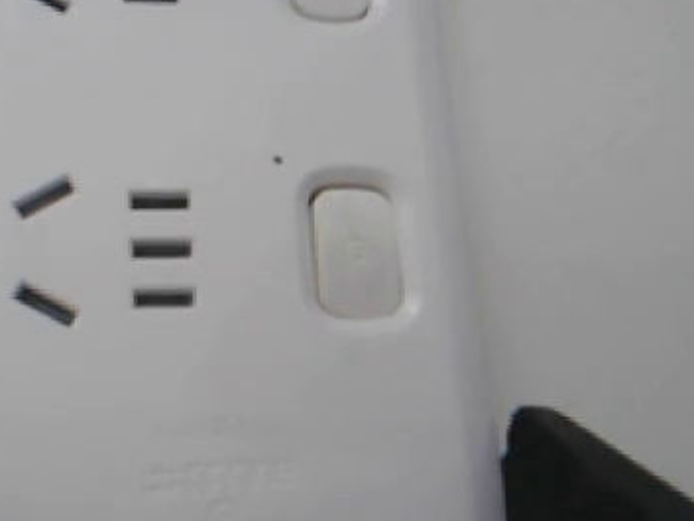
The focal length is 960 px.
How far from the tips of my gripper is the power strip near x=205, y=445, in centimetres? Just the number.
1.2
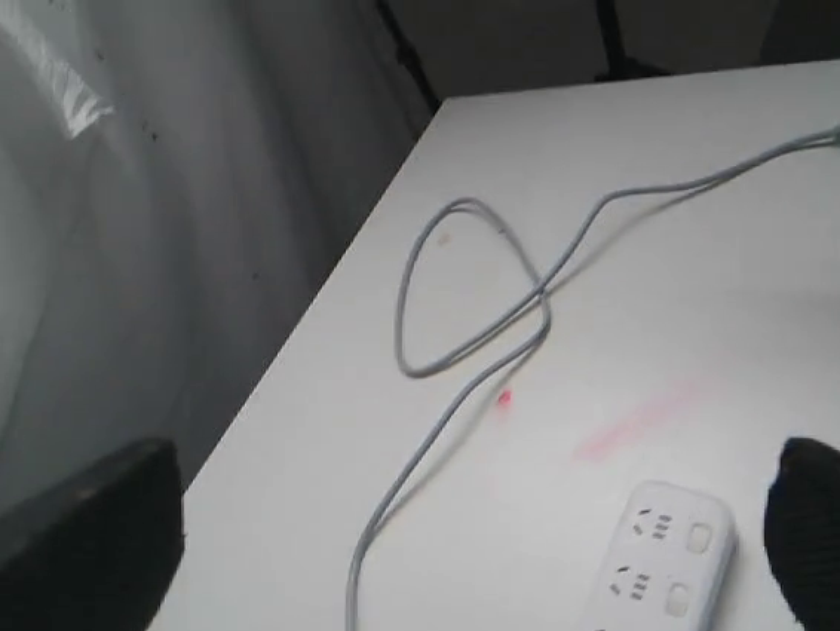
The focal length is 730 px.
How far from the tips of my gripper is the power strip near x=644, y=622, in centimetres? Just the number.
38.5
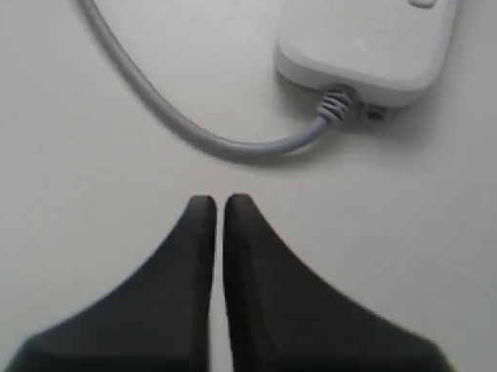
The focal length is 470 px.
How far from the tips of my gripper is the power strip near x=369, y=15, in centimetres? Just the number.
13.4
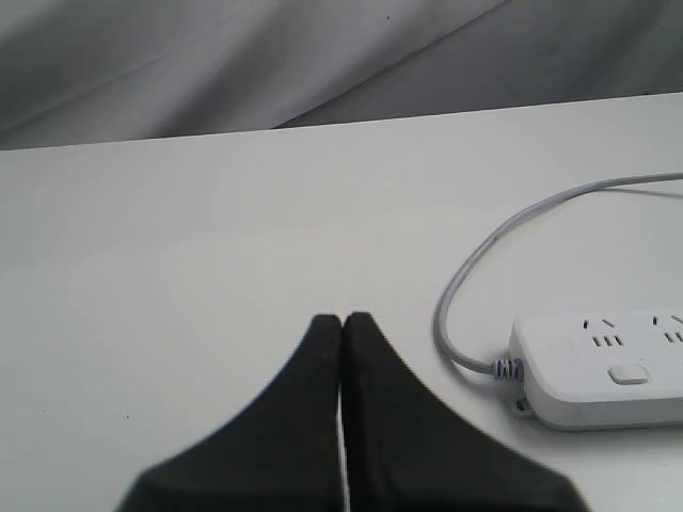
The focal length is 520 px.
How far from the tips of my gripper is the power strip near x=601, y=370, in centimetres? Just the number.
23.0
